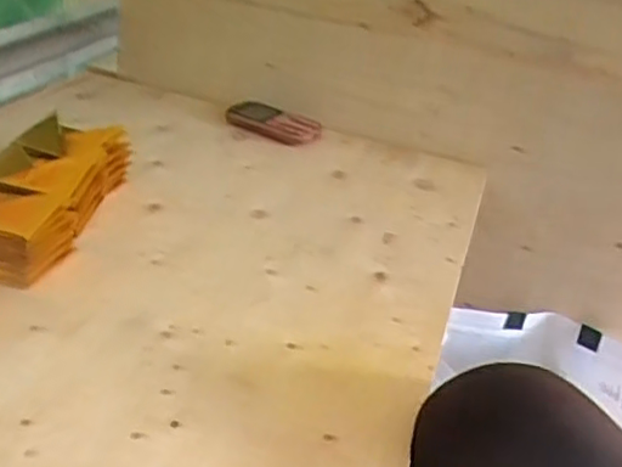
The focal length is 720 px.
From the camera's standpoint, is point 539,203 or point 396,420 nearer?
point 396,420

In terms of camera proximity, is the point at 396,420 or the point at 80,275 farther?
the point at 80,275

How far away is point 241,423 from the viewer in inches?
20.30

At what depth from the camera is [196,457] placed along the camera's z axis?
19.03 inches

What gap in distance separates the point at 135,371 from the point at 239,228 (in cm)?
25.2

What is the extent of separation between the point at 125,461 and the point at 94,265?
240 millimetres

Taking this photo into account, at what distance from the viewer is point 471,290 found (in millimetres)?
1095

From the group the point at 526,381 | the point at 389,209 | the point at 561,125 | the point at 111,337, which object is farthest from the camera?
the point at 561,125

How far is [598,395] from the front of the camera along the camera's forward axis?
3.480 feet

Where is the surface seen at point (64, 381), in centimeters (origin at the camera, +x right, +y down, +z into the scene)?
(-18.5, 11.1, 52.9)

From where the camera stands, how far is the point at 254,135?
1002 mm

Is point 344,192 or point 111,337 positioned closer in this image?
point 111,337

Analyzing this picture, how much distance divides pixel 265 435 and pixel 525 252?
25.98 inches

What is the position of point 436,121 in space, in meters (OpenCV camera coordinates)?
(0.182, -0.163, 1.052)

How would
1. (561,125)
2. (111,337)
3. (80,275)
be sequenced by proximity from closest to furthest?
(111,337) < (80,275) < (561,125)

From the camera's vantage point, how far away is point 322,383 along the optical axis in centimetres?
56.5

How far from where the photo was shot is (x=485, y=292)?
1095 mm

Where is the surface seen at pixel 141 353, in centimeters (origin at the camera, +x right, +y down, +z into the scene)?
(-13.7, 9.7, 57.2)

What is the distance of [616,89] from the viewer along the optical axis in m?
0.950

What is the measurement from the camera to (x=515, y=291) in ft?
3.561

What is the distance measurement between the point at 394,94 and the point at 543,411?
620 millimetres

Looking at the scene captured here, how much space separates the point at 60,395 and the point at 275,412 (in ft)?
0.519

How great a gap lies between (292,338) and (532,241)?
558 millimetres
